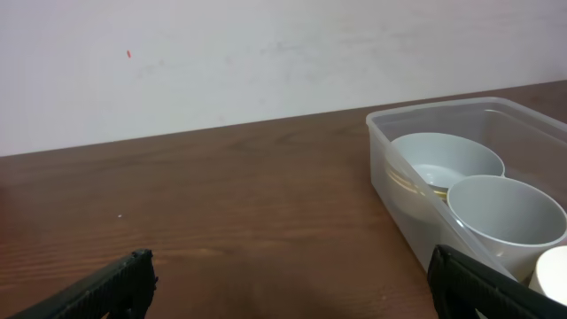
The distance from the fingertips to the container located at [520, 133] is 35.8 cm.
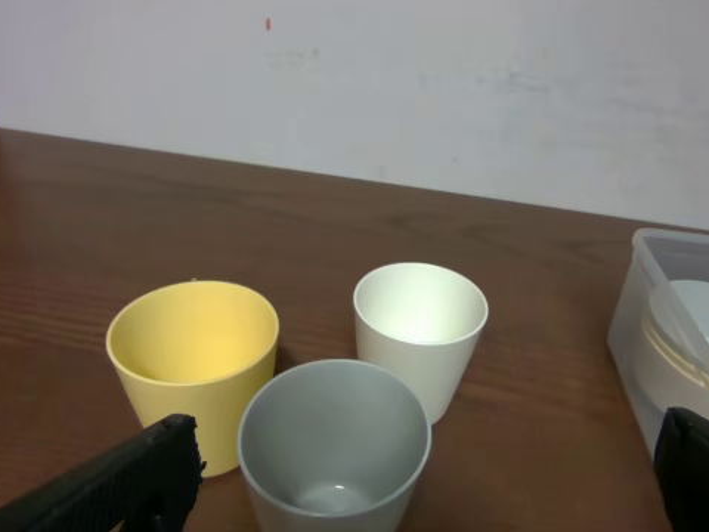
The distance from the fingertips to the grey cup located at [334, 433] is 16.1 cm.
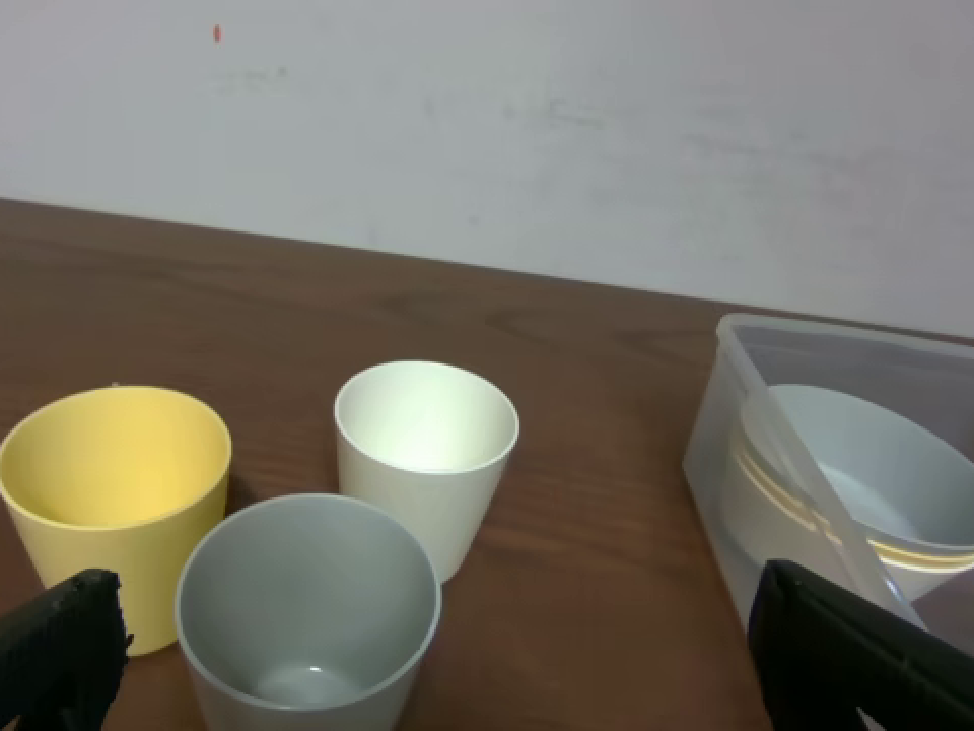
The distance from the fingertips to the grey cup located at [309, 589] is 15.8 cm.
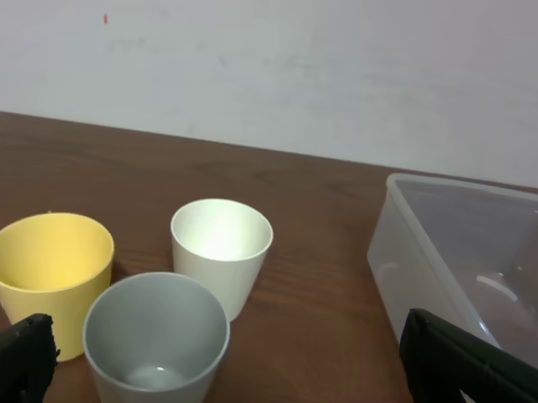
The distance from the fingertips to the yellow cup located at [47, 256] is 21.6 cm.
